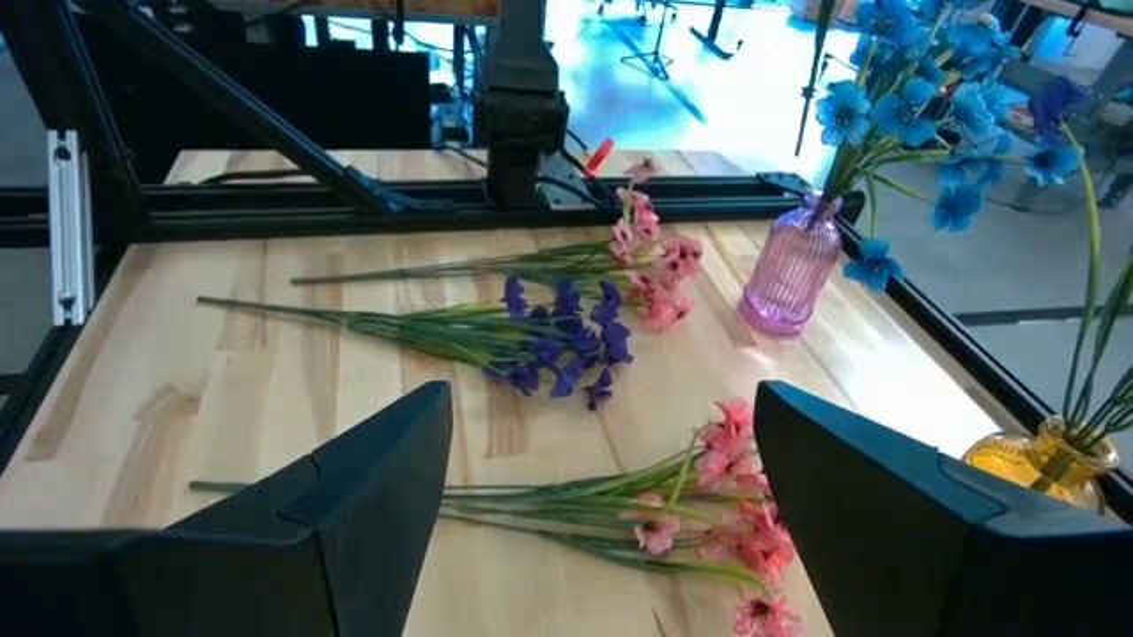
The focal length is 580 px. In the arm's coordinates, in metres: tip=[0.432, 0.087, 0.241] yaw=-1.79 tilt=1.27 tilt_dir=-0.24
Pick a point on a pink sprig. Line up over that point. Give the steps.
Pink sprig: pixel (726, 487)
Spot straight below the gripper: below the picture
Error right in the picture ~ 0.109 m
Error up in the picture ~ 0.142 m
Picture right, in the arm's axes = (cos(yaw), sin(yaw)) = (cos(-1.79), sin(-1.79)) = (-0.217, -0.976)
Picture up, in the arm's axes = (-sin(yaw), cos(yaw)) = (0.976, -0.217)
Move = error right * picture right + error up * picture up = 0.109 * (-0.217, -0.976) + 0.142 * (0.976, -0.217) = (0.115, -0.137) m
Goal = tip + move = (0.432, 0.087) + (0.115, -0.137) = (0.547, -0.050) m
Length of the move = sqrt(0.115**2 + (-0.137)**2) = 0.179 m
Already lined up (within 0.02 m)? 0.179 >= 0.02, so no
